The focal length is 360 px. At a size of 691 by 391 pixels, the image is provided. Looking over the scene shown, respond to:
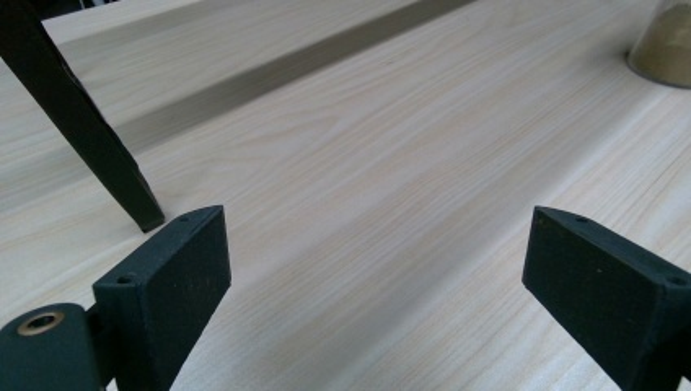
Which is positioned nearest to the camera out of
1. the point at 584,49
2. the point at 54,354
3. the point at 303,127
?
the point at 54,354

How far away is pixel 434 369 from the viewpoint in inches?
7.17

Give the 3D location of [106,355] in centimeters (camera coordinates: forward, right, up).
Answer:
(6.1, -4.2, -2.8)

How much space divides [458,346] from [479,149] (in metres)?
0.169

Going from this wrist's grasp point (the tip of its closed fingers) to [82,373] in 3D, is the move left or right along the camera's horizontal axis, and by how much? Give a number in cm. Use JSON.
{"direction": "left", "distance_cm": 4.5}

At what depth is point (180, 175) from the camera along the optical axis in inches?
11.42

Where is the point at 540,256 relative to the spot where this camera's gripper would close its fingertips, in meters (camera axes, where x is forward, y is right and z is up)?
(-0.018, 0.043, -0.009)

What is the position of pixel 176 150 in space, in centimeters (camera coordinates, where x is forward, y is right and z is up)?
(31.2, -14.9, 4.0)

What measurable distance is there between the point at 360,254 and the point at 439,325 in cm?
6.4

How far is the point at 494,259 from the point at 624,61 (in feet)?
1.079

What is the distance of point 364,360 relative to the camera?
186mm

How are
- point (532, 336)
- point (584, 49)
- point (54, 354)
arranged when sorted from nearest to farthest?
point (54, 354) → point (532, 336) → point (584, 49)

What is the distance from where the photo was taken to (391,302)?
20.8 centimetres

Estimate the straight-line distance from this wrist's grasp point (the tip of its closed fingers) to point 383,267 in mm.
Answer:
117

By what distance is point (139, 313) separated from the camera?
0.063m

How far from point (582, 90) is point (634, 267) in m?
0.358

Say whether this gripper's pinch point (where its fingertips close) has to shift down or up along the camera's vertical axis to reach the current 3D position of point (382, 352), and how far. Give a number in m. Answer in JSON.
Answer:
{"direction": "down", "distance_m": 0.077}

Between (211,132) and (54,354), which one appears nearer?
(54,354)

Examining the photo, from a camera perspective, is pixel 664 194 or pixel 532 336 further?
pixel 664 194

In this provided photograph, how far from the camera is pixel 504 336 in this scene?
0.192 metres

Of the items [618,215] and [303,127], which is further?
[303,127]

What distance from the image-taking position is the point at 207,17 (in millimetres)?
514

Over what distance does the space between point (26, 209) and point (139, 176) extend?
5.14 inches

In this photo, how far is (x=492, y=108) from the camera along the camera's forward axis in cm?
33.4

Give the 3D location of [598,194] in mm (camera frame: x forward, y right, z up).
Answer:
(258, 186, 1)

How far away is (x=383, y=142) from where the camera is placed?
30.6cm

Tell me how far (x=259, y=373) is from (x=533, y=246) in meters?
0.151
